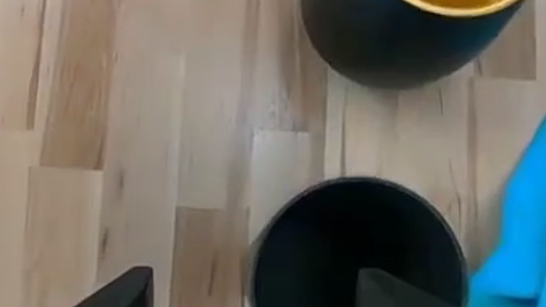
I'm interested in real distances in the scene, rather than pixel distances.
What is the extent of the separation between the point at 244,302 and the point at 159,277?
0.053 metres

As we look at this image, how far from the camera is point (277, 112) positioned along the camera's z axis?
1.073ft

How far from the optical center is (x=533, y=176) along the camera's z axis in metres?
0.331

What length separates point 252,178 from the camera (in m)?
0.317

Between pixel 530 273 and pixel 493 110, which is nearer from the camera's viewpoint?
pixel 530 273

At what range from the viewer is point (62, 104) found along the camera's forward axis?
30.9cm

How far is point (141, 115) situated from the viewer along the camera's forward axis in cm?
31.5

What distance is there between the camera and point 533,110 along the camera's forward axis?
0.351 meters

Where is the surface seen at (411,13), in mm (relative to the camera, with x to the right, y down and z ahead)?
(57, -58, 233)

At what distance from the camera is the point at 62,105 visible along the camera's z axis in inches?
12.16

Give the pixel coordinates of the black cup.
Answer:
(307, 272)

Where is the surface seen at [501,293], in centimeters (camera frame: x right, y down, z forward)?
(12.7, 7.9, 30.0)

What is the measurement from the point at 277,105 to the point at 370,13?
9.8 centimetres

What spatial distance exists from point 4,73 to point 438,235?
0.861 feet

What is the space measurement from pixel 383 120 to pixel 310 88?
4.9 cm

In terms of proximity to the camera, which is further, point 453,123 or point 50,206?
point 453,123

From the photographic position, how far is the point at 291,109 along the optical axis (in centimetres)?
32.9

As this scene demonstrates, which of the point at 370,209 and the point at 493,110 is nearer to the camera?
the point at 370,209
